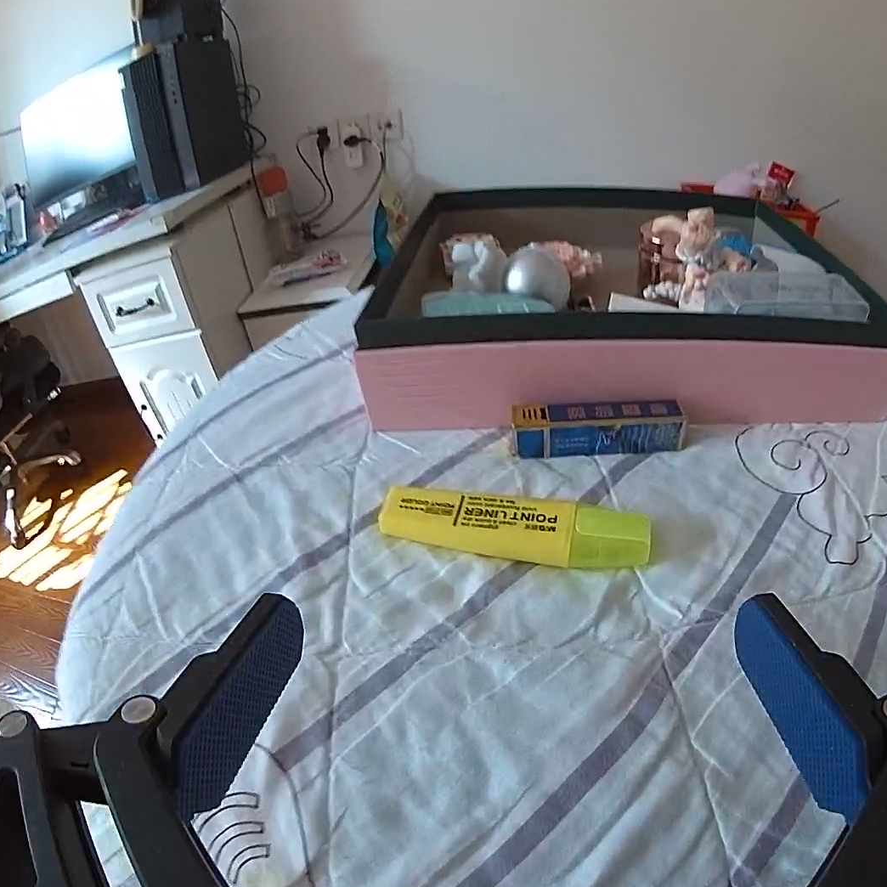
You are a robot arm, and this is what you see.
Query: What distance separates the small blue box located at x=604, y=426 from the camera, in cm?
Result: 22.7 cm
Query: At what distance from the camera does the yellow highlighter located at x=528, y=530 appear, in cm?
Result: 18.9 cm
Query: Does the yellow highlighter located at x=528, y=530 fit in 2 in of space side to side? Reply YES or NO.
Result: YES
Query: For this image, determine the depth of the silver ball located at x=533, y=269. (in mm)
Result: 292 mm
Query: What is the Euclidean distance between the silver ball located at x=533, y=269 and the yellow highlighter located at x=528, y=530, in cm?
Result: 16.9 cm
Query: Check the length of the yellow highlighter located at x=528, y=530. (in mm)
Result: 103 mm
